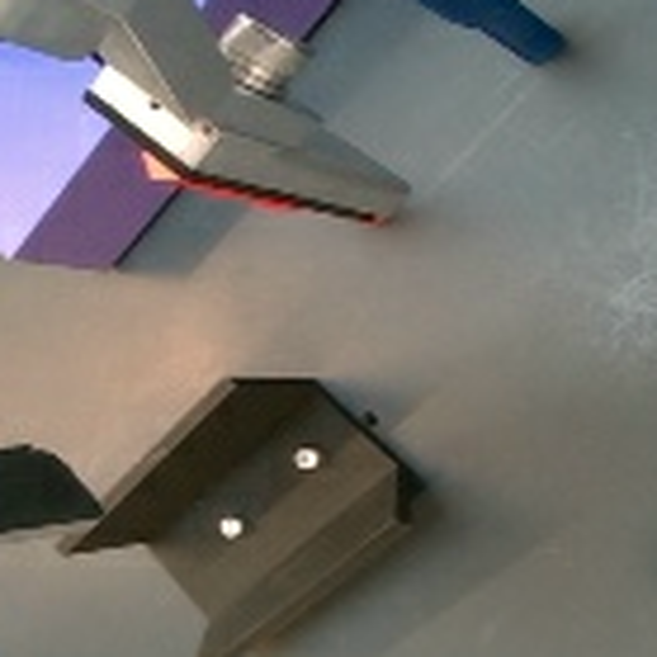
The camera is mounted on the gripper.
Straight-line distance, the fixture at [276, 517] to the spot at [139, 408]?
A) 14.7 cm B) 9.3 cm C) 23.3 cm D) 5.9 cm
B)
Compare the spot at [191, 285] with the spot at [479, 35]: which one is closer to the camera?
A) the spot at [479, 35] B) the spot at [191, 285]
A)
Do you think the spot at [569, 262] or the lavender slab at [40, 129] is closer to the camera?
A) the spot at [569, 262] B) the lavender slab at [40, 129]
A)
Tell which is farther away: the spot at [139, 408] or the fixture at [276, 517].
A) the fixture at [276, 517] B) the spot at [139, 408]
B)
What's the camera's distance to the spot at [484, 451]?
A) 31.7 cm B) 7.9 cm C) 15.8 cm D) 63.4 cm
A)
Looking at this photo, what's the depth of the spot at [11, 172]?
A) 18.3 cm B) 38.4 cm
B)
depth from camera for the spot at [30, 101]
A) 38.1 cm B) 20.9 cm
A)
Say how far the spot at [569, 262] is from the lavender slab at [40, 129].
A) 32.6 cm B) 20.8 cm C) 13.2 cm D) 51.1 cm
B)
